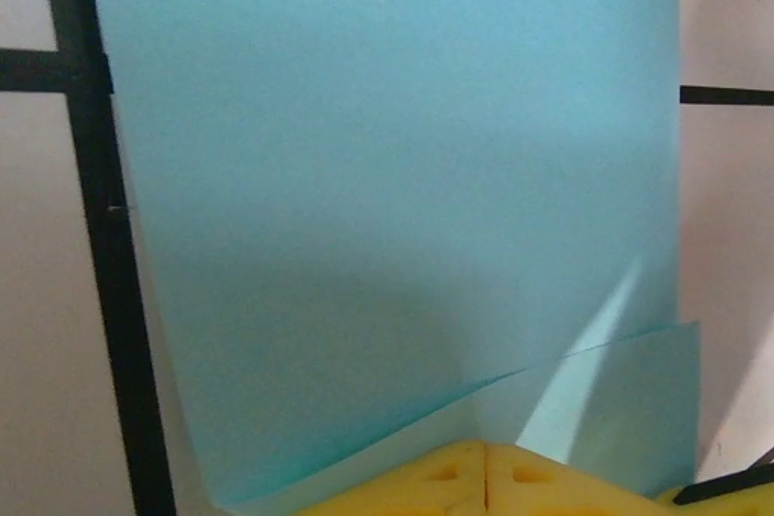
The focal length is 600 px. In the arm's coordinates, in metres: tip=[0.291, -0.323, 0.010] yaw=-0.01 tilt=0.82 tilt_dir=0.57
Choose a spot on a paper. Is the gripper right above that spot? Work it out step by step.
Paper: pixel (399, 99)
Going straight down, the gripper lands at: (468, 469)
Error right in the image ≈ -0.014 m
Error up in the image ≈ 0.056 m
Image right, in the arm's axes = (cos(yaw), sin(yaw)) = (cos(-0.01), sin(-0.01)) = (1.000, -0.010)
Image up, in the arm's axes = (-sin(yaw), cos(yaw)) = (0.010, 1.000)
Move = error right × image right + error up × image up = -0.014 × (1.000, -0.010) + 0.056 × (0.010, 1.000) = (-0.013, 0.056) m
Goal = tip + move = (0.291, -0.323) + (-0.013, 0.056) = (0.278, -0.267) m
Length of the move = √((-0.013)² + 0.056²) = 0.057 m
Lined up (within 0.02 m)? 0.057 ≥ 0.02, so no
